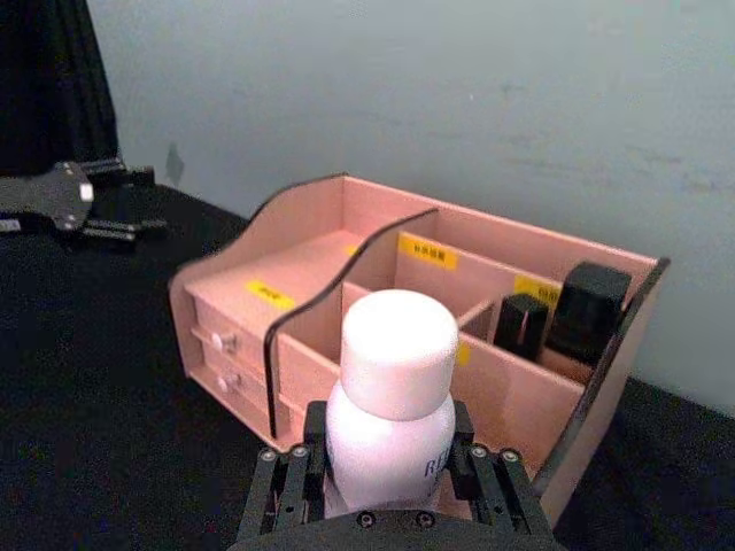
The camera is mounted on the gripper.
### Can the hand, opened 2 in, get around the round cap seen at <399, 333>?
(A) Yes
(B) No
(A)

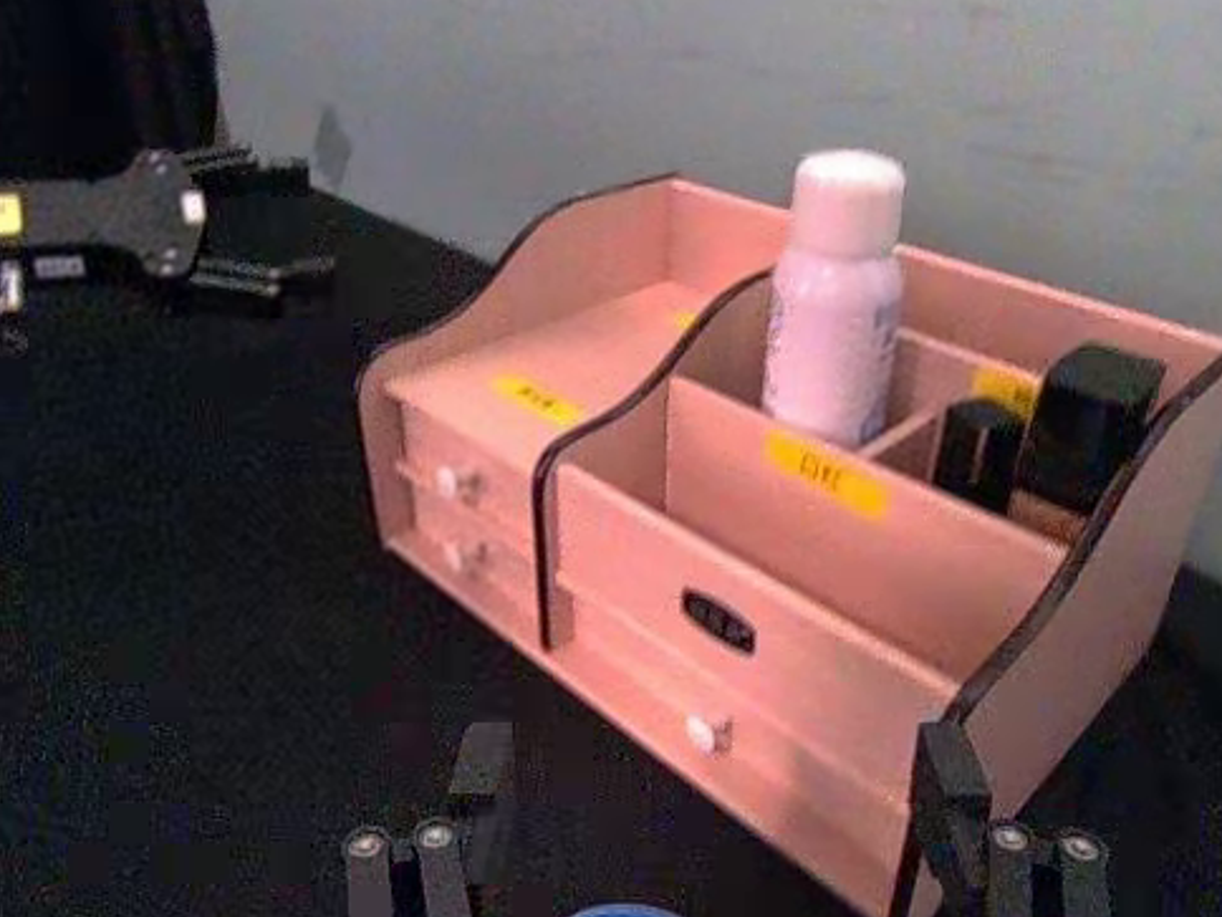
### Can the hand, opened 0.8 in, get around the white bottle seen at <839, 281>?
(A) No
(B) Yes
(A)

